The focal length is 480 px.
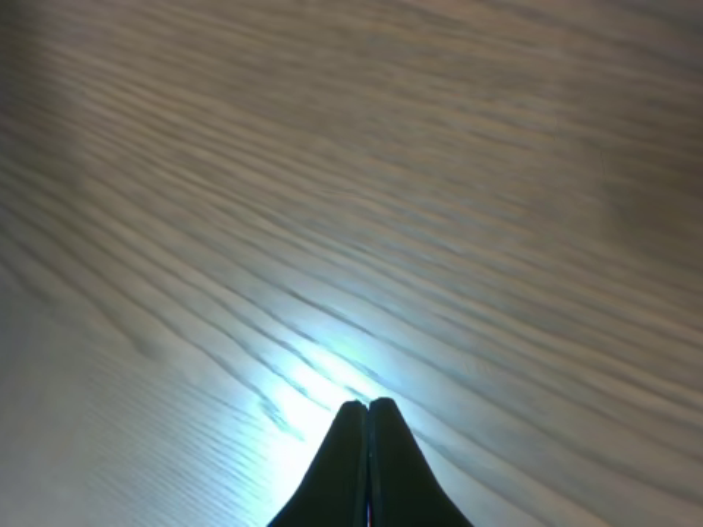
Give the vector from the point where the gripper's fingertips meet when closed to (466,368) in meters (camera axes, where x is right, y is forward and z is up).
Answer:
(0.044, 0.093, -0.007)

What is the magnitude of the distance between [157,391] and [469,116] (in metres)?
0.201

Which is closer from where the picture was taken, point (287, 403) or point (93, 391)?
point (287, 403)

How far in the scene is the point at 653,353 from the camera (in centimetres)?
16.3

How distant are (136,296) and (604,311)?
0.711 feet

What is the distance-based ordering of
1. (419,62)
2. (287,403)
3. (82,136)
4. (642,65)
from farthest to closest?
(82,136) > (287,403) > (419,62) > (642,65)

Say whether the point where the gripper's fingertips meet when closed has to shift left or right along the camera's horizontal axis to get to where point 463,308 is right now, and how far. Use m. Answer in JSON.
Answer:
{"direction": "right", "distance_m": 0.042}

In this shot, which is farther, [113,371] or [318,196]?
[113,371]

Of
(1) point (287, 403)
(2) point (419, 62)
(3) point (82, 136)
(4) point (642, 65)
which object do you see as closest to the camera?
(4) point (642, 65)

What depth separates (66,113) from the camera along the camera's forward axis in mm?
257

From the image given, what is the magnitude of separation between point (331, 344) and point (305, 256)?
0.132ft

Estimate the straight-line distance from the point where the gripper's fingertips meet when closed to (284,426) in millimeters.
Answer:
136

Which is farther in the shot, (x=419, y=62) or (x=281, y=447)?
(x=281, y=447)

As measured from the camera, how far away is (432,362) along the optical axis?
0.193m

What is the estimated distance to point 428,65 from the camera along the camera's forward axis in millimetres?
185

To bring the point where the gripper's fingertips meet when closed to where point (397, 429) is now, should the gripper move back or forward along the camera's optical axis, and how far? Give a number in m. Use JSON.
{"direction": "back", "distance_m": 0.017}

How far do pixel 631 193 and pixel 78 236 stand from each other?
10.42 inches

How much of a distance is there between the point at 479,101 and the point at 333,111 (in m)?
0.061

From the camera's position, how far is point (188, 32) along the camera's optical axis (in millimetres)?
225

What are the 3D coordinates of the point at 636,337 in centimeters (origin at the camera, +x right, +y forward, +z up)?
(10.1, 16.5, -2.6)

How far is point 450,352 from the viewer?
0.622 feet

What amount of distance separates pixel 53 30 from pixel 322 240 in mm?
195

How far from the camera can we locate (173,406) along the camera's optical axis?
244 mm

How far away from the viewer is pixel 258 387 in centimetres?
22.4

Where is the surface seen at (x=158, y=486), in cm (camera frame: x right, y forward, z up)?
(-10.1, 25.1, -11.7)

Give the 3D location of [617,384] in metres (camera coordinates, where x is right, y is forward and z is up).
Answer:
(0.096, 0.168, -0.044)

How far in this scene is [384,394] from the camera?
0.201 m
